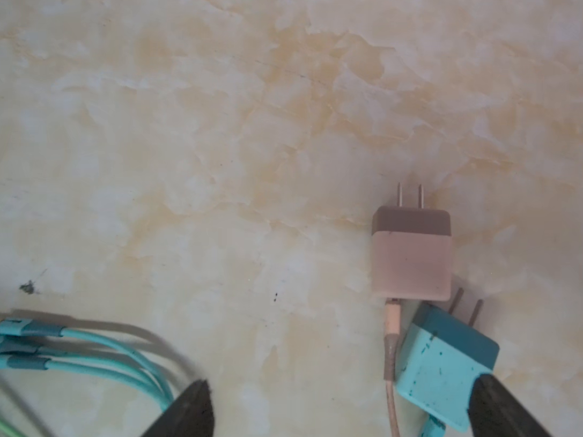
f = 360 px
### relative to the pink plug at (410, 258), is the teal plug at (444, 375) down or up in the photo
1) up 2) down
2) down

### In this wrist camera shot, should the pink plug at (410, 258) be moved to the right or to the left to line up with the gripper?
1) right 2) left
2) left

### Horizontal centring check: should the teal plug at (444, 375) move left or right, with the camera held still?
1) right 2) left
2) left

### Along the gripper's pointing axis, does a displacement of 10 centimeters bring the fingertips beyond the plane level with the teal plug at (444, 375)?
1) No 2) Yes
2) Yes

